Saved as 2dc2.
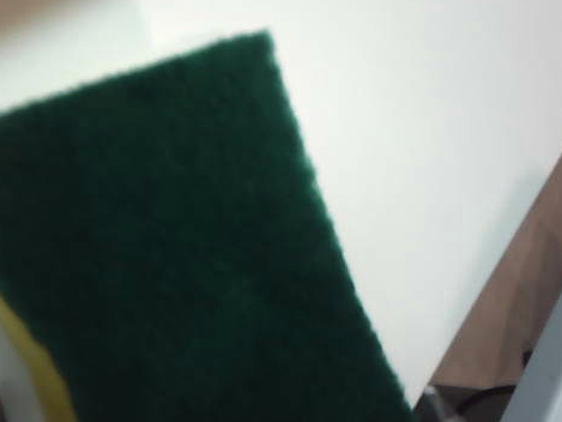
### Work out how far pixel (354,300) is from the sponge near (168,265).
61 mm

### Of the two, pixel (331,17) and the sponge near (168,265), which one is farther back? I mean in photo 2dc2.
pixel (331,17)

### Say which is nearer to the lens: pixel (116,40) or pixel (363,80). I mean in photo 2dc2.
pixel (116,40)

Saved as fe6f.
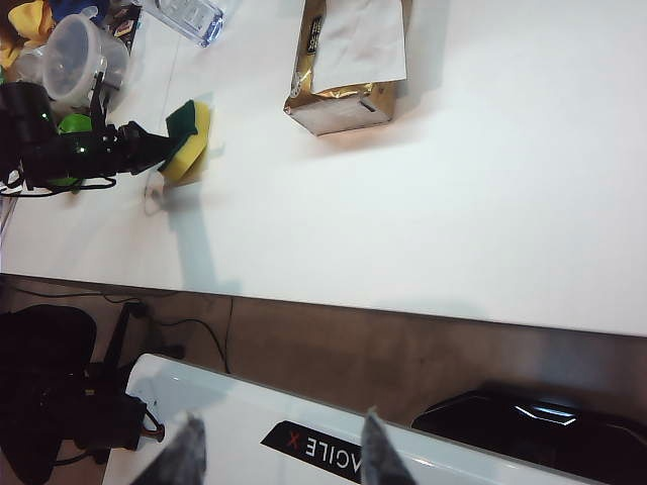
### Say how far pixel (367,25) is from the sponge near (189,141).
319 mm

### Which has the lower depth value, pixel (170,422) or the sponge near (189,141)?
pixel (170,422)

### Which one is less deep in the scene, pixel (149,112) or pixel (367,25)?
pixel (367,25)

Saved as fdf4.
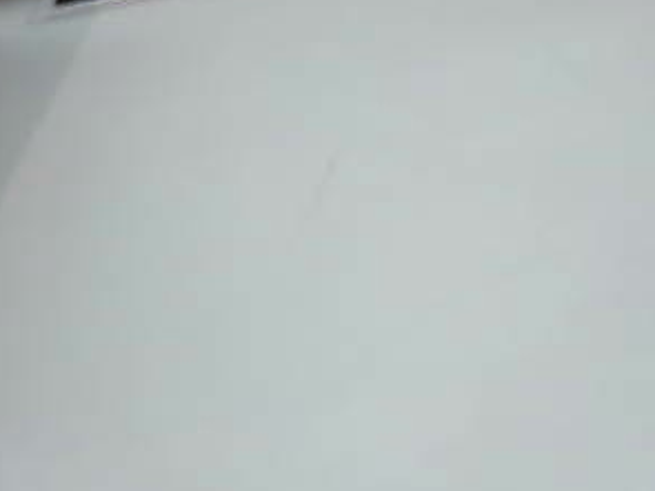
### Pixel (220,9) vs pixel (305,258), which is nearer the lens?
pixel (305,258)

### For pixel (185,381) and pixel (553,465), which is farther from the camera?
pixel (185,381)

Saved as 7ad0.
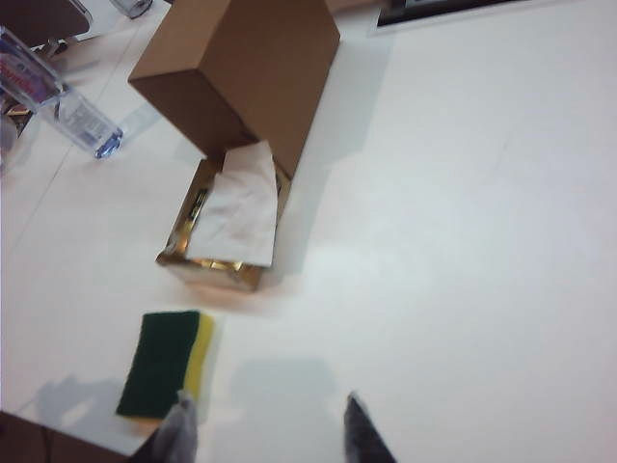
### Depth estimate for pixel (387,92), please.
521 mm

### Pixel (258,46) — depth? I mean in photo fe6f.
613 mm

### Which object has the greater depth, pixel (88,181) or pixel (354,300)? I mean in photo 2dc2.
pixel (354,300)

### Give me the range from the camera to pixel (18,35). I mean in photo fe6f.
1151 mm

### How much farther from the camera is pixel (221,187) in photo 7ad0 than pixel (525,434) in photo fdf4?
181 mm

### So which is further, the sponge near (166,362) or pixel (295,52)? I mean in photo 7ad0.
pixel (295,52)

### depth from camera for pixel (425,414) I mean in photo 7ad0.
337 mm

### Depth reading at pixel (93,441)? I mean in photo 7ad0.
447 mm

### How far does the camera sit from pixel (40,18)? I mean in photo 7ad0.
832 mm

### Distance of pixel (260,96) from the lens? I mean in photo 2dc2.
147 mm

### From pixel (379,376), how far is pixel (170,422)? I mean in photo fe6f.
846 mm

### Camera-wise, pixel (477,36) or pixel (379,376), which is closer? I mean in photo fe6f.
pixel (477,36)

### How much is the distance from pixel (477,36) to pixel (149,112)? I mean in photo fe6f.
583 mm

